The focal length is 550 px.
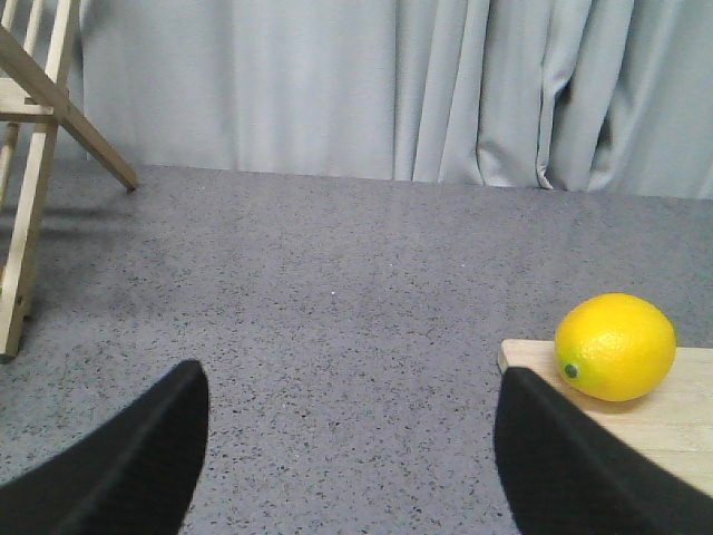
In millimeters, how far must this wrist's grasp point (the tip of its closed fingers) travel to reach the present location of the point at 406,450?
250

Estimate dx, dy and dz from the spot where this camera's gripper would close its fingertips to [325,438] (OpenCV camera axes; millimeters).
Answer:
(-19, 89, 232)

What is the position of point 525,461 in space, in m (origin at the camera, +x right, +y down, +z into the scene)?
(0.031, 0.039, 0.101)

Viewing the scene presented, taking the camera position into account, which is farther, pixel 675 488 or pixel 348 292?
pixel 348 292

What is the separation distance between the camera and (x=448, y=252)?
0.559 m

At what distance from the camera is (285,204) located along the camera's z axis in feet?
2.045

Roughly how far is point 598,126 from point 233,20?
1.440ft

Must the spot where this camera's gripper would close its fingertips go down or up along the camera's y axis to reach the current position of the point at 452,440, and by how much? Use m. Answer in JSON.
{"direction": "down", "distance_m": 0.092}

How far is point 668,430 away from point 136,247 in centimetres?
45.5

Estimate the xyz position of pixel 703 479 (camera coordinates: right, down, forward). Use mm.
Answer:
(201, 136, 322)

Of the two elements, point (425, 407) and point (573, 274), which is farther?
point (573, 274)

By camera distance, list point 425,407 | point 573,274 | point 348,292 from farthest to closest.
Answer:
1. point 573,274
2. point 348,292
3. point 425,407

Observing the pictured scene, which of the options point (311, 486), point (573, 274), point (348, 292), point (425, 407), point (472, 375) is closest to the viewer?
point (311, 486)

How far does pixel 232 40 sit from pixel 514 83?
323mm

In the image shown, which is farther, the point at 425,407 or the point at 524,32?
the point at 524,32

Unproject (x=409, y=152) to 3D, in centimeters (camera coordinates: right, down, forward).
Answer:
(6.6, -11.7, 69.3)

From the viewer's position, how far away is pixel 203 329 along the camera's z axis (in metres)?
0.429

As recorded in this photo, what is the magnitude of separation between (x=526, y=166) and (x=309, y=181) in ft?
0.901

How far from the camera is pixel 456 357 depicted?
423 millimetres

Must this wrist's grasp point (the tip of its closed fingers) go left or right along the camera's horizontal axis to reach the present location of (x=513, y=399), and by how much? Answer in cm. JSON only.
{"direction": "right", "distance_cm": 3.1}

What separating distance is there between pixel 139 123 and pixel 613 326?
55.4cm

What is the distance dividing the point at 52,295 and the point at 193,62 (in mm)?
306

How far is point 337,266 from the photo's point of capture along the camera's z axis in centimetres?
51.9

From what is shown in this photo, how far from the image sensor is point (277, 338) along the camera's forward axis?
0.427 m

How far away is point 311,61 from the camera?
2.069ft

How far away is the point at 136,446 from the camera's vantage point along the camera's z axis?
8.0 centimetres

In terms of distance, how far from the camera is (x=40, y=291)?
45.6 cm
